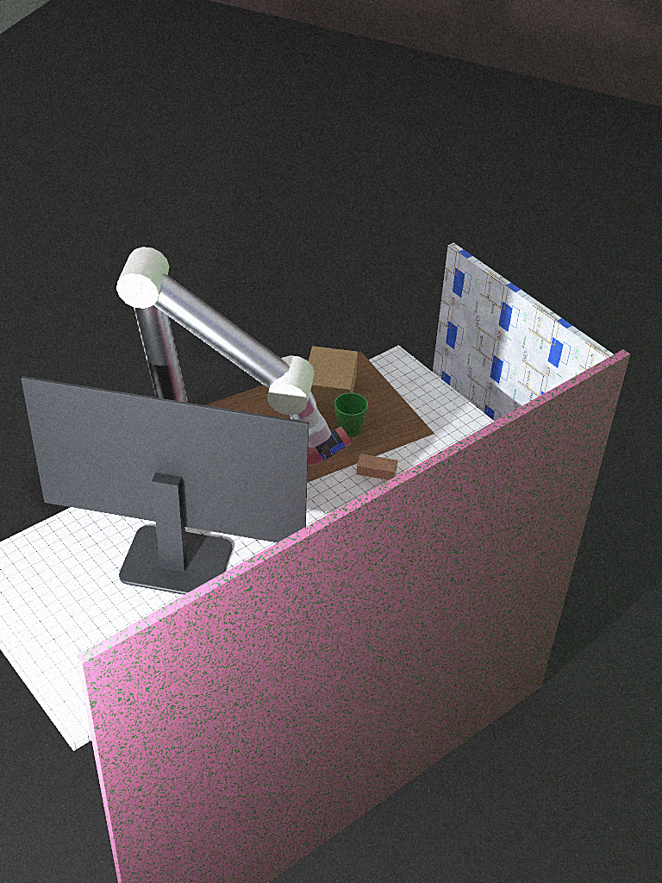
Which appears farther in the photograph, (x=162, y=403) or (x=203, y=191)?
(x=203, y=191)

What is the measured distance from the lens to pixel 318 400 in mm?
3015

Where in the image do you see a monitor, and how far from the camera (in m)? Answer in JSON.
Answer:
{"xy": [170, 474], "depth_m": 2.476}

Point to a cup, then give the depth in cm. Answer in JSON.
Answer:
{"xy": [351, 412], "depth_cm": 300.1}

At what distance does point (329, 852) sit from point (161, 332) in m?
1.42

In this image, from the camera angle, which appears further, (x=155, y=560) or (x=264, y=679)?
(x=155, y=560)

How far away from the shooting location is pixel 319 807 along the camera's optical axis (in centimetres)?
290.1

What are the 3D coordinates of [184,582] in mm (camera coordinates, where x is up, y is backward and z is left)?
(-303, -2621, 316)

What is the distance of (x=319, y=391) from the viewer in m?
2.99

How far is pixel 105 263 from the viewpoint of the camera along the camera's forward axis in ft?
15.63

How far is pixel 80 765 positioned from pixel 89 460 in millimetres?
1069

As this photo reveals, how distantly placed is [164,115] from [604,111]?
6.794ft

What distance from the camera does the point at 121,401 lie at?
92.87 inches

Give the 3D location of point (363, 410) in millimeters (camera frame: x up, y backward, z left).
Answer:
(77, -2971, -79)

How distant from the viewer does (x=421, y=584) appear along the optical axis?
2564 millimetres

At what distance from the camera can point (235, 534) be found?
2.56 m

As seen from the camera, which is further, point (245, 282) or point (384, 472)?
point (245, 282)

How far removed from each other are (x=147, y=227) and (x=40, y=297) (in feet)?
1.96

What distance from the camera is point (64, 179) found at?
5.18 m
